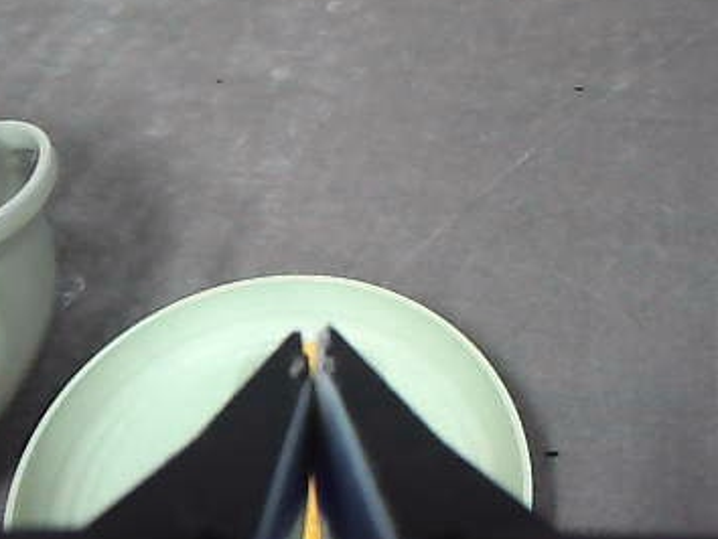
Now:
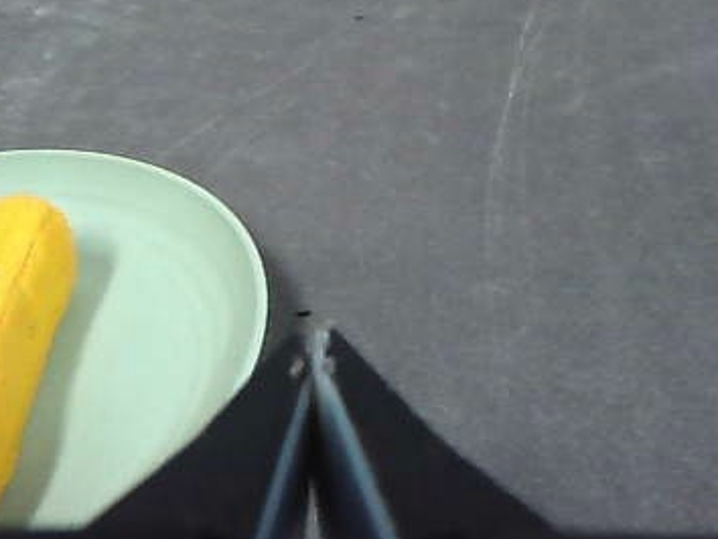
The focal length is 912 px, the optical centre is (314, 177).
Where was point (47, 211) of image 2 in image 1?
hidden
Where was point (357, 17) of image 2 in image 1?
[577, 88]
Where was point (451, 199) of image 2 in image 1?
[681, 330]
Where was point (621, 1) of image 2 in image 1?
out of view
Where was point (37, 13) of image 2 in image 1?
[275, 75]
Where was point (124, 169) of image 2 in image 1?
[388, 299]
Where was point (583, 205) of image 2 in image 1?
out of view
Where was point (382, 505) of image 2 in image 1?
on the gripper
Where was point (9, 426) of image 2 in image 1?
out of view
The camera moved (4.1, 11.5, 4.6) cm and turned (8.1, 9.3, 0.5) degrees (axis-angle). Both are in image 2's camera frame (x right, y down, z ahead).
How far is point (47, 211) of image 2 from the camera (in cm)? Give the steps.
In image 1: hidden, so can't triangulate
Depth: about 30.9 cm
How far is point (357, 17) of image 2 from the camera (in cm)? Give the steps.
In image 1: (577, 88)
Lens distortion: small
Corrected for the turn = (577, 88) rotated by (-8.1, -9.3, -0.5) degrees = (421, 217)
Disparity in y = 217 - 17 = 200 px
Pixels from centre = 217 - 177 = 40 px
Depth = (focal length * move down - pixels from centre * move ahead) / disparity = (912 * 11.5 - 40 * 4.6) / 200 = (10488 - 184) / 200 = 10304 / 200 = 51.5 cm
